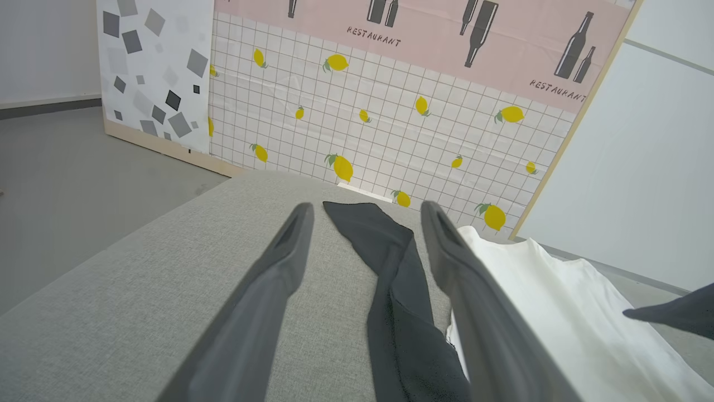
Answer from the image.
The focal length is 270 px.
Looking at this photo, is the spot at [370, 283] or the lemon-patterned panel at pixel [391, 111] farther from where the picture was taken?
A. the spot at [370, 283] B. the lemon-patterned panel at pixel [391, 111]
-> B
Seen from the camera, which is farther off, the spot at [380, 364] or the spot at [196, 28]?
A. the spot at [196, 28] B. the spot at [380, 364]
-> A
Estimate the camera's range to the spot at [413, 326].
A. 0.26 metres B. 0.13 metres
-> A
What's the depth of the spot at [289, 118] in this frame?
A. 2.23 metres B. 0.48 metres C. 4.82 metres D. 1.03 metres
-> D
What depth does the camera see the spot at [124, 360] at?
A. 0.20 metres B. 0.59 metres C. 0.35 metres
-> A
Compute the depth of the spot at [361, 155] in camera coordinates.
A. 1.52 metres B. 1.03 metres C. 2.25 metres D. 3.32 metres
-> B
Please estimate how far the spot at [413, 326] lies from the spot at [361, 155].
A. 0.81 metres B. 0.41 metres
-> A
